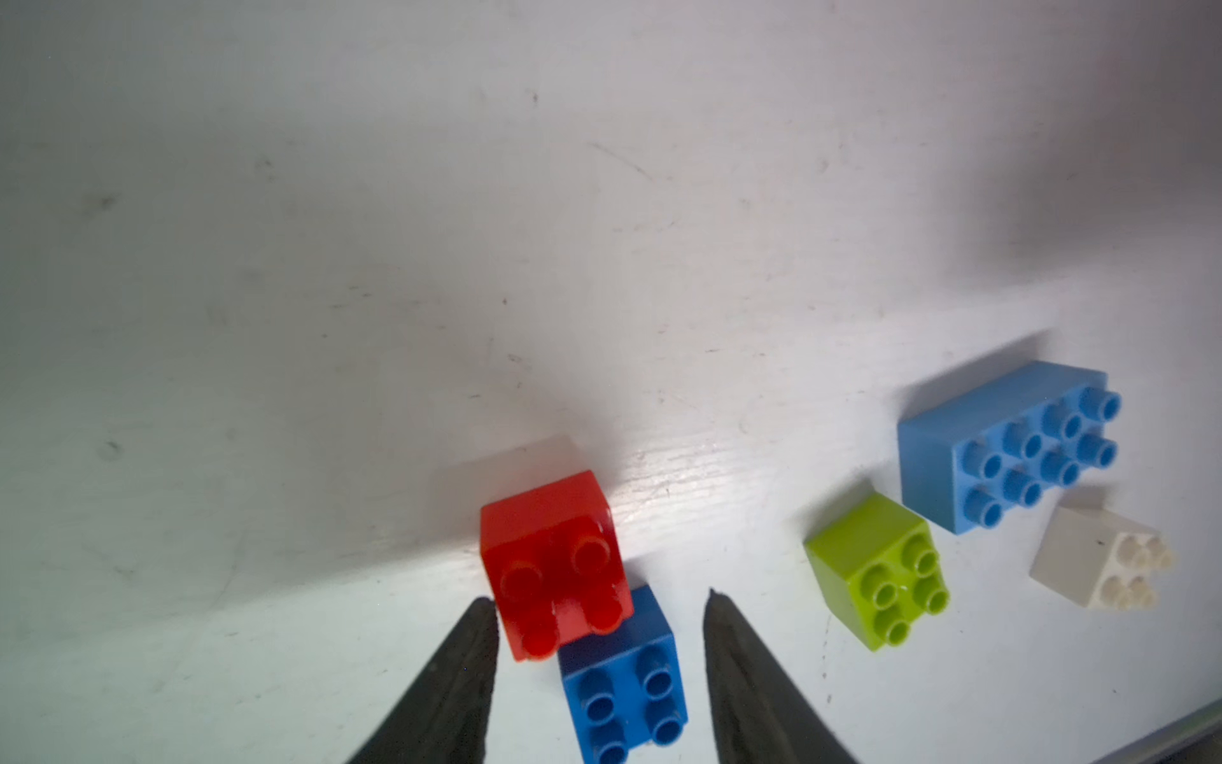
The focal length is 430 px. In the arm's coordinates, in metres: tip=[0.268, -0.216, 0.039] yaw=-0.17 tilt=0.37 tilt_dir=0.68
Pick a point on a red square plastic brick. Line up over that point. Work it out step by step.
Red square plastic brick: at (555, 561)
Spot straight below the gripper: (598, 597)
Error right in the picture ≈ -0.010 m
Error up in the picture ≈ 0.009 m
Picture right, in the arm's axes = (cos(yaw), sin(yaw)) = (cos(-0.17), sin(-0.17)) = (0.986, -0.169)
Picture up, in the arm's axes = (-sin(yaw), cos(yaw)) = (0.169, 0.986)
Move = error right × picture right + error up × picture up = -0.010 × (0.986, -0.169) + 0.009 × (0.169, 0.986) = (-0.008, 0.011) m
Target = tip + move = (0.268, -0.216) + (-0.008, 0.011) = (0.260, -0.205) m
Distance to move = √((-0.008)² + 0.011²) = 0.014 m
Already lined up (within 0.02 m)? 0.014 < 0.02, so yes
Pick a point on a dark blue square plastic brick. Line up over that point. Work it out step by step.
Dark blue square plastic brick: at (622, 676)
Spot straight below the gripper: (598, 597)
Error right in the picture ≈ 0.007 m
Error up in the picture ≈ -0.025 m
Picture right, in the arm's axes = (cos(yaw), sin(yaw)) = (cos(-0.17), sin(-0.17)) = (0.986, -0.169)
Picture up, in the arm's axes = (-sin(yaw), cos(yaw)) = (0.169, 0.986)
Move = error right × picture right + error up × picture up = 0.007 × (0.986, -0.169) + (-0.025) × (0.169, 0.986) = (0.003, -0.026) m
Target = tip + move = (0.268, -0.216) + (0.003, -0.026) = (0.271, -0.242) m
Distance to move = √(0.003² + (-0.026)²) = 0.026 m
Already lined up (within 0.02 m)? 0.026 ≥ 0.02, so no
